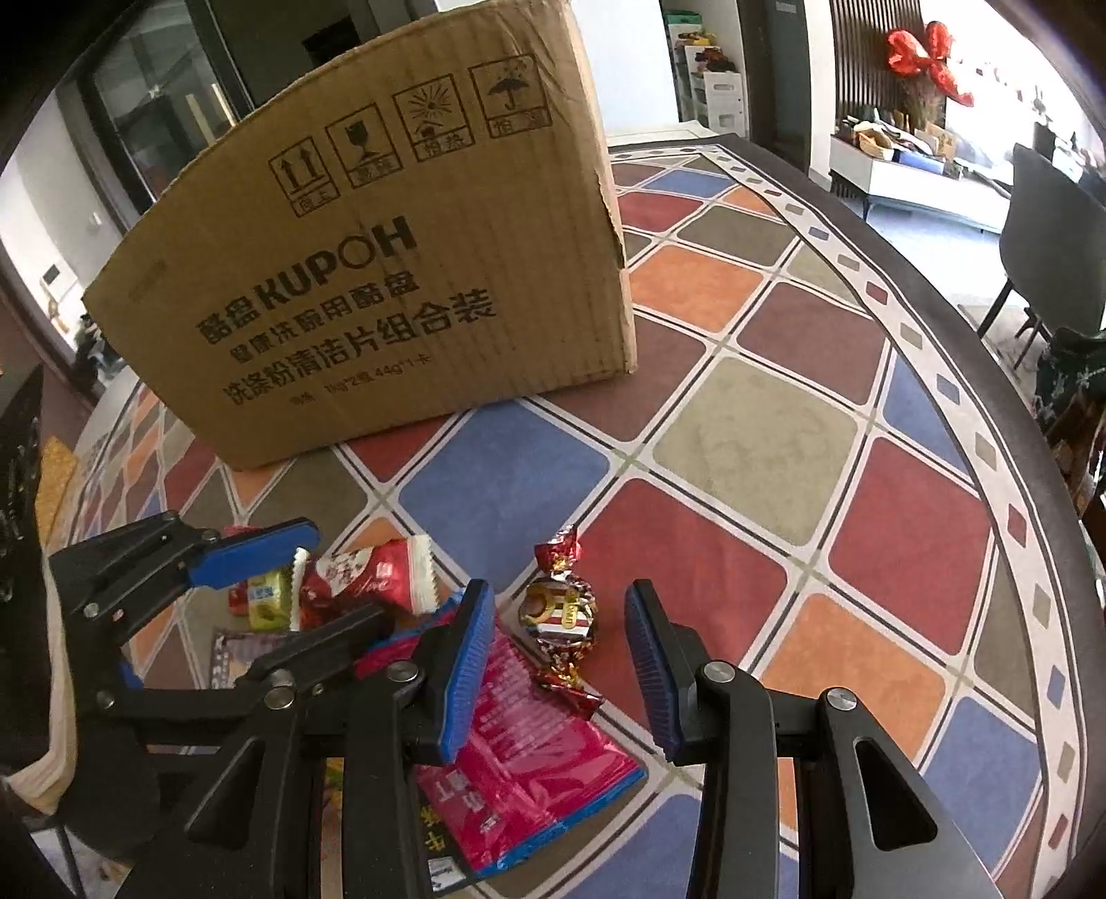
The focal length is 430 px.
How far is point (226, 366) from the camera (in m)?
0.137
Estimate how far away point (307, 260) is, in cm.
10.9
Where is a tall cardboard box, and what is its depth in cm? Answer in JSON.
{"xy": [388, 276], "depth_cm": 12.1}
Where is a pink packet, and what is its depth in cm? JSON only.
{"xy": [538, 747], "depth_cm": 9.7}
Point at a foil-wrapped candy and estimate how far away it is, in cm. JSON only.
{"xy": [560, 612], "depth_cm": 11.8}
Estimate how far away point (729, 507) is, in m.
0.138
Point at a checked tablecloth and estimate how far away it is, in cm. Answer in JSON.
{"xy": [760, 429], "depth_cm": 15.2}
